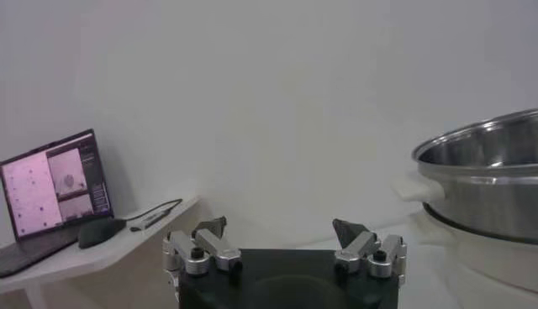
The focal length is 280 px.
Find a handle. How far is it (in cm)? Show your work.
Location: (415, 188)
Endpoints: (392, 186), (441, 186)
Apparent span = 441 − 392 = 49 px
Physical span ≈ 6.0 cm
Distance from the camera = focal length × physical span / apparent span = 280 × 6.0 / 49 = 34.3 cm
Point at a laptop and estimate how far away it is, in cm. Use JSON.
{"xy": [53, 177], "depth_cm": 77.0}
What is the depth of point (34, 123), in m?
0.825
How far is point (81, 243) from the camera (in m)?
0.527
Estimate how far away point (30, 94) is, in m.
0.817
